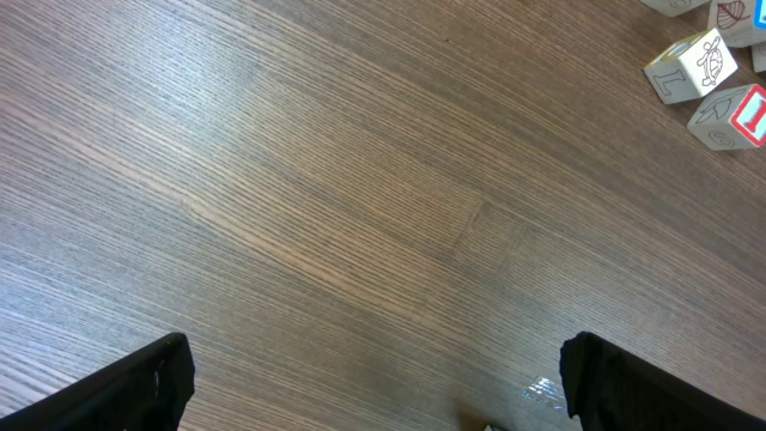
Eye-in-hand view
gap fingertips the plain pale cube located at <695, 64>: 10.6 inches
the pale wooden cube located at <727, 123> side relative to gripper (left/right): right
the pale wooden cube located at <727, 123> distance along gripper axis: 7.0 inches
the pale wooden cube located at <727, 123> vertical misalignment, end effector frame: up 0.7 inches
